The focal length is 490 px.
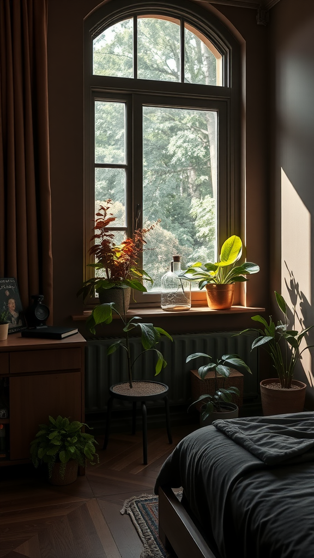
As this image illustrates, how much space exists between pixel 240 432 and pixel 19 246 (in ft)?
6.23

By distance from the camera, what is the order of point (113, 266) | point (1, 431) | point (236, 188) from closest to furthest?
point (1, 431) < point (113, 266) < point (236, 188)

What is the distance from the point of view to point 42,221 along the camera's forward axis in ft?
10.3

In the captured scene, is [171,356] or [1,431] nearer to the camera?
[1,431]

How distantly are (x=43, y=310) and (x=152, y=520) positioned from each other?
54.5 inches

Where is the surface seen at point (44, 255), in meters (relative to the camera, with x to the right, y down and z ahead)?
(-0.71, -0.15, 3.15)

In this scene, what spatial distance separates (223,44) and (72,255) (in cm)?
199

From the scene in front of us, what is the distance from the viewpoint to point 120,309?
10.8 ft

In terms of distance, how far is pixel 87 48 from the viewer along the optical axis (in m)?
3.44

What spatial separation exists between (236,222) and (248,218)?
12cm

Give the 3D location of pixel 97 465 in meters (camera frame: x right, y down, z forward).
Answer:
(-0.35, 1.09, 2.90)

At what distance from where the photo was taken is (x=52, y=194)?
3271 millimetres

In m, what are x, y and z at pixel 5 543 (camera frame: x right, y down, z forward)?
(-0.64, 1.12, 2.09)

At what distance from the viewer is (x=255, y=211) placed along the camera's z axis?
3.76 m

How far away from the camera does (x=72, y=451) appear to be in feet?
8.36

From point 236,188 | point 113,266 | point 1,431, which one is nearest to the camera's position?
point 1,431

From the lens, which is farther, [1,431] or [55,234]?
[55,234]

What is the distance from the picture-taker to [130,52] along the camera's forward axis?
11.7ft

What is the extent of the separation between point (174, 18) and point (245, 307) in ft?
7.26

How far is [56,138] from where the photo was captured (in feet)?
10.8

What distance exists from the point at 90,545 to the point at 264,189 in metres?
2.72

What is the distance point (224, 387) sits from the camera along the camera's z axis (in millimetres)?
3359
